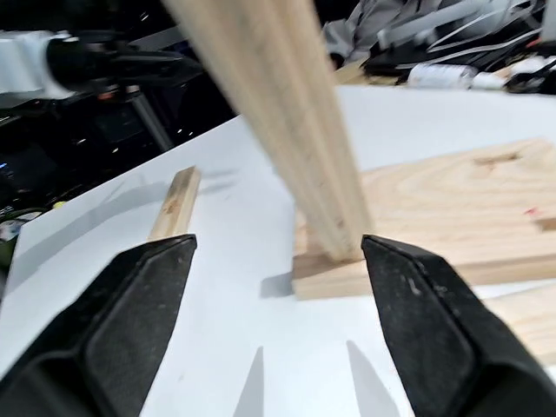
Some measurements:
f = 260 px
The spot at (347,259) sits 19.5 centimetres from the camera.
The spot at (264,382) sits 17.5 centimetres from the camera.
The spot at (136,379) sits 6.3 centimetres from the camera.
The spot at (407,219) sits 21.3 centimetres from the camera.
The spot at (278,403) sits 16.4 centimetres from the camera.
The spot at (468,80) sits 40.8 centimetres from the camera.
